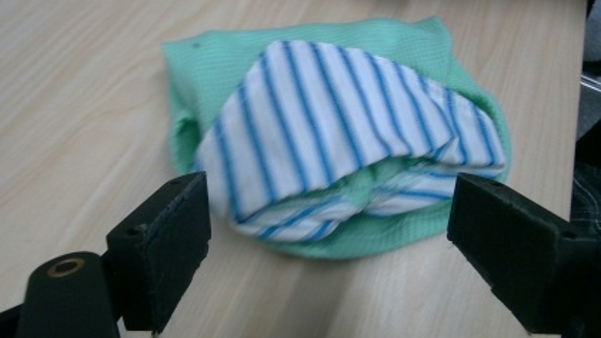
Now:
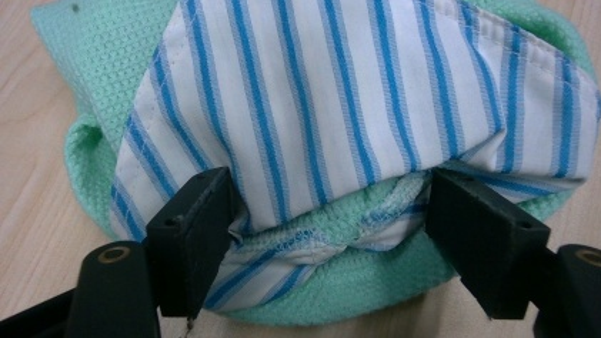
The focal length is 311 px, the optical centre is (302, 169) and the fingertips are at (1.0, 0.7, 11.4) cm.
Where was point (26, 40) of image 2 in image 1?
[133, 57]
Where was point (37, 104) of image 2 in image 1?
[138, 101]
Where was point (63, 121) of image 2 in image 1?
[156, 113]
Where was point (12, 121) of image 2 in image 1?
[115, 111]
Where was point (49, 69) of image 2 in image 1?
[150, 78]
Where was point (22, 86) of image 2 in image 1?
[127, 87]
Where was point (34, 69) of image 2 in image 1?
[136, 78]
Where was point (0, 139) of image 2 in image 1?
[107, 121]
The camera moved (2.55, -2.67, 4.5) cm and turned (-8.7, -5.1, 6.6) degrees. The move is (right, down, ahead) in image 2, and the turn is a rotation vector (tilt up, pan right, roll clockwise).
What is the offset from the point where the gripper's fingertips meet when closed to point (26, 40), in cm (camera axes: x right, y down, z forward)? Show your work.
Match in image 1: (133, 57)
Lens distortion: small
Without the rotation = (133, 57) rotated by (8.7, 5.1, -6.6) degrees = (144, 27)
Parallax in x = 144 − 26 = 118 px
Pixels from centre = 144 − 302 = -158 px
Depth = (focal length × move right − pixels from centre × move ahead) ÷ parallax = (311 × 2.55 − (-158) × 4.5) ÷ 118 = (793.05 − (-711)) ÷ 118 = 1504.05 ÷ 118 = 12.7 cm
Right of the camera = (x − centre x) × depth ÷ focal length = (26 − 302) × 12.7 ÷ 311 = -11.3 cm
Down from the camera = (y − centre y) × depth ÷ focal length = (40 − 169) × 12.7 ÷ 311 = -5.3 cm
From the fingertips = (right, down, depth) − fingertips = (-11.3, -5.3, 12.7) − (1.0, 0.7, 11.4) = (-12.3, -6.0, 1.3) cm
Between the fingers? no
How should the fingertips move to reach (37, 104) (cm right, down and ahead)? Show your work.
Match in image 1: (138, 101)
Lens distortion: small
Without the rotation = (138, 101) rotated by (8.7, 5.1, -6.6) degrees = (157, 72)
Parallax in x = 157 − 37 = 120 px
Pixels from centre = 157 − 302 = -145 px
Depth = (focal length × move right − pixels from centre × move ahead) ÷ parallax = (311 × 2.55 − (-145) × 4.5) ÷ 120 = (793.05 − (-652.5)) ÷ 120 = 1445.55 ÷ 120 = 12.0 cm
Right of the camera = (x − centre x) × depth ÷ focal length = (37 − 302) × 12.0 ÷ 311 = -10.2 cm
Down from the camera = (y − centre y) × depth ÷ focal length = (104 − 169) × 12.0 ÷ 311 = -2.5 cm
From the fingertips = (right, down, depth) − fingertips = (-10.2, -2.5, 12.0) − (1.0, 0.7, 11.4) = (-11.2, -3.2, 0.6) cm
Between the fingers? no
